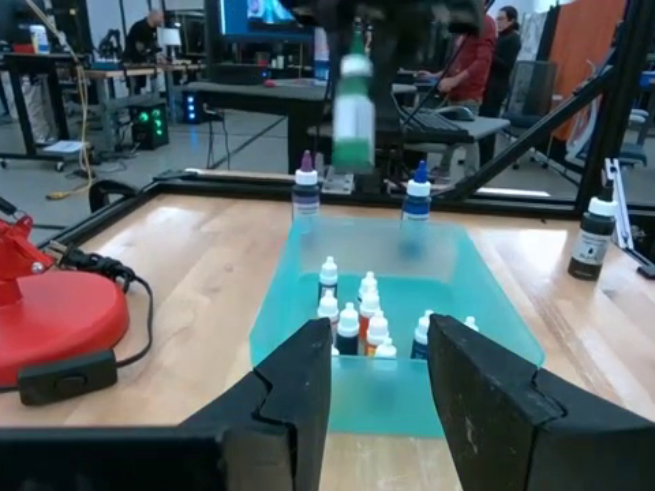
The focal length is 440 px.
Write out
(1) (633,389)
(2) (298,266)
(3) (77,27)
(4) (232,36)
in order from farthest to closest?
1. (3) (77,27)
2. (4) (232,36)
3. (2) (298,266)
4. (1) (633,389)

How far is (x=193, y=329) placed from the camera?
405mm

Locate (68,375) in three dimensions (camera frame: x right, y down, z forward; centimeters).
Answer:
(-18.3, 9.2, 31.2)

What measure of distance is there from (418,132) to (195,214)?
53.0cm

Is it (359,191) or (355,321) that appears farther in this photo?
(359,191)

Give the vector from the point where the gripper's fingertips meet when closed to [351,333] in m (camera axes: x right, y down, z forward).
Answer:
(0.007, 0.051, 0.247)

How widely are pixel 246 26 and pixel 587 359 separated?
1217mm

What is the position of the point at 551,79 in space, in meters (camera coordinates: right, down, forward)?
(2.052, -1.515, 3.988)

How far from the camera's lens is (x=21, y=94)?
357.2 cm

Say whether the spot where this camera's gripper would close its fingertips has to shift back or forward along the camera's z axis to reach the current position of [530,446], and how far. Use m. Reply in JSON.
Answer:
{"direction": "back", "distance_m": 0.049}

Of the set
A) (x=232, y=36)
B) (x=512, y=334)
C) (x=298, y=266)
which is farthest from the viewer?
(x=232, y=36)

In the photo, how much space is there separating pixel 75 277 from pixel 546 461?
0.460 metres

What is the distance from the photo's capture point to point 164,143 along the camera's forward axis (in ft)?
14.388

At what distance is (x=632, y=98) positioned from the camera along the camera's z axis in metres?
0.658

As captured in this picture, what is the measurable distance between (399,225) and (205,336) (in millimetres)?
239

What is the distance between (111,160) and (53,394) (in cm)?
388.0

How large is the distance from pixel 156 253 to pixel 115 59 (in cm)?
407.7

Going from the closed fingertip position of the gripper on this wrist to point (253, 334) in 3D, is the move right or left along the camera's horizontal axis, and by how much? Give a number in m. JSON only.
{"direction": "left", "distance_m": 0.060}

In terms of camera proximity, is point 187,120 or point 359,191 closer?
point 359,191

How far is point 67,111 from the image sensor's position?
3.788 m

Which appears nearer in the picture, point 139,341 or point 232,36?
point 139,341

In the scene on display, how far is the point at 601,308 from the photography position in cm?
46.3

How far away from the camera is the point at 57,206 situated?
2923mm

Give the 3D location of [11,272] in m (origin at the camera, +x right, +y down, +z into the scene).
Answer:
(-0.260, 0.022, 0.364)

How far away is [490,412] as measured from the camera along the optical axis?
0.071m

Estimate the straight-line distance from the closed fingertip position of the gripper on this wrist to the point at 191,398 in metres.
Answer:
0.260

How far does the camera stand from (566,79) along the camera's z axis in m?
3.855
